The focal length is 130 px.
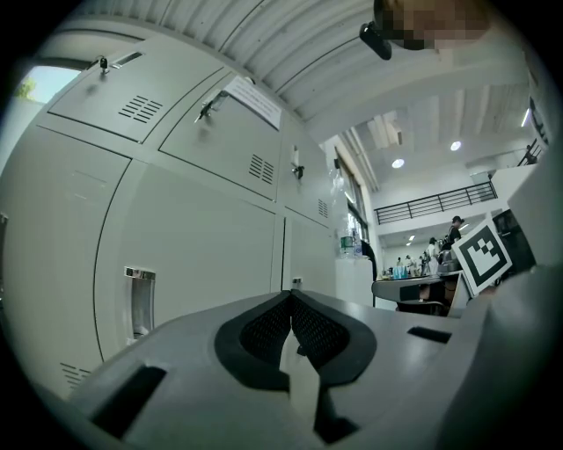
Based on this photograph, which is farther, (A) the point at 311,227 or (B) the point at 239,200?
(A) the point at 311,227

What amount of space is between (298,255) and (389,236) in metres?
6.01

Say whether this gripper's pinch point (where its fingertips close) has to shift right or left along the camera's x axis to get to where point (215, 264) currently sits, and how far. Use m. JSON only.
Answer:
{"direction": "left", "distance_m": 0.118}

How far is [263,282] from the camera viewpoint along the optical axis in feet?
0.83

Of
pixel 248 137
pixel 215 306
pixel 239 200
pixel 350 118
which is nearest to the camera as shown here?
pixel 215 306

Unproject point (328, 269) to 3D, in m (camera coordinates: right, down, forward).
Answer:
(0.156, 0.157, 0.448)

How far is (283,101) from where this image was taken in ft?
3.80

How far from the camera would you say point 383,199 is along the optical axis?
4.91 metres

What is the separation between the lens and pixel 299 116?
134.1 centimetres

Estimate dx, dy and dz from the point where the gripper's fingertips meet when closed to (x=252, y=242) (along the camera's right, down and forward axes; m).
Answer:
(-0.070, -0.021, 0.143)

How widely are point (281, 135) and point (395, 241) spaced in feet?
20.05

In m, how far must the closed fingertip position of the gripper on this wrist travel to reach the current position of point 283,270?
0.19

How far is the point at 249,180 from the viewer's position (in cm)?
27.5

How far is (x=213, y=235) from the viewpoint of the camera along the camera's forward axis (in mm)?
201

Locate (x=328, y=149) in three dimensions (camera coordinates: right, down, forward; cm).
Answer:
(81.4, -140.8, 221.6)

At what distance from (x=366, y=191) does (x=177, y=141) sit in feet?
20.42

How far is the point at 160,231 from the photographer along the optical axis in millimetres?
145

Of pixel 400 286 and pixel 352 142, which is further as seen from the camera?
pixel 352 142

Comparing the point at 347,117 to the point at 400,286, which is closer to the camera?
the point at 400,286

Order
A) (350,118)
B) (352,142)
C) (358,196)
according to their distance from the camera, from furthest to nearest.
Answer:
1. (358,196)
2. (352,142)
3. (350,118)

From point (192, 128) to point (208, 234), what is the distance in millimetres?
209

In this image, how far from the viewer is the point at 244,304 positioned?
81 millimetres

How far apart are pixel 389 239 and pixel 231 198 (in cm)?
621.4

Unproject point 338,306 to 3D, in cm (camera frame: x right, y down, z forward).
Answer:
(3.6, 5.4, 7.8)

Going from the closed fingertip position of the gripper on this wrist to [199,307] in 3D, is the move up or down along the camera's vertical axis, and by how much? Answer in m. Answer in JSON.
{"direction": "down", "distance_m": 0.069}

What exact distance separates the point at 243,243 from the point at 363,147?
17.199ft

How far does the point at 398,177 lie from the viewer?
4.52 m
